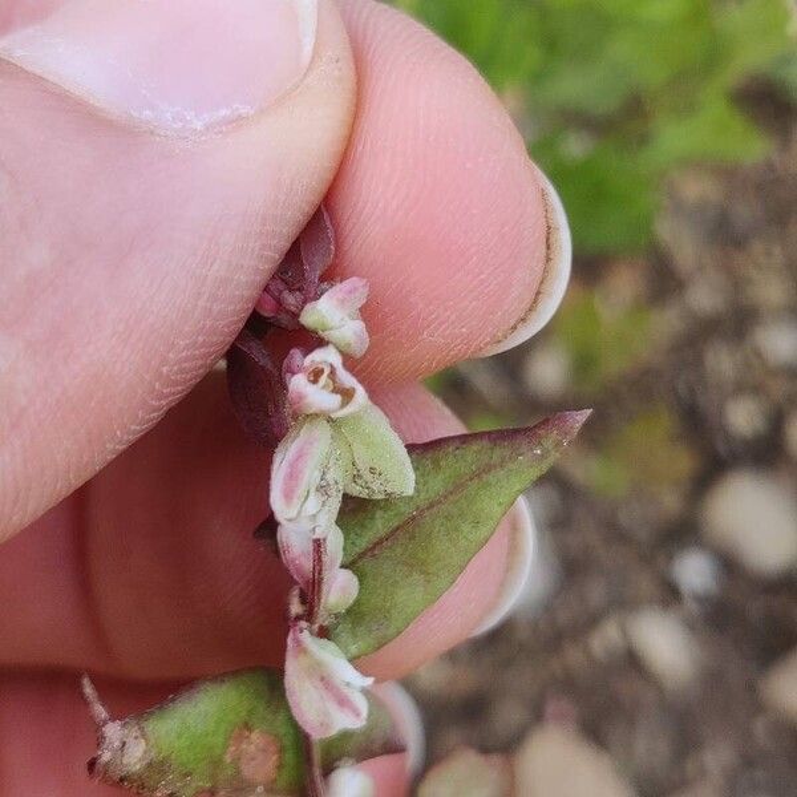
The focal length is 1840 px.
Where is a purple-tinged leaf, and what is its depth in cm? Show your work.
Location: (436, 525)
Edge pixels: (330, 636), (587, 411)
Span in the image = √((587 - 330)² + (636 - 411)²) = 342 px
Actual span ≈ 1.8 cm
Depth = focal length · actual span / span in the image = 1840 · 1.8 / 342 = 9.7 cm
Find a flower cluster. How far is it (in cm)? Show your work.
Location: (314, 505)
Edge pixels: (338, 286), (338, 776)
Span in the image = 776 - 286 = 490 px
Actual span ≈ 2.4 cm
Depth = focal length · actual span / span in the image = 1840 · 2.4 / 490 = 9.0 cm
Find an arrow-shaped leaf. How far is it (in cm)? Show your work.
Location: (226, 741)
Edge pixels: (98, 752), (396, 731)
Span in the image = √((396 - 98)² + (752 - 731)²) = 299 px
Actual span ≈ 1.5 cm
Depth = focal length · actual span / span in the image = 1840 · 1.5 / 299 = 9.2 cm
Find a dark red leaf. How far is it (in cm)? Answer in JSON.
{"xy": [257, 389], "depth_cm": 9.8}
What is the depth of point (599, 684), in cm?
14.6
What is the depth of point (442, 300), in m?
0.112
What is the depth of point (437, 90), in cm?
10.9
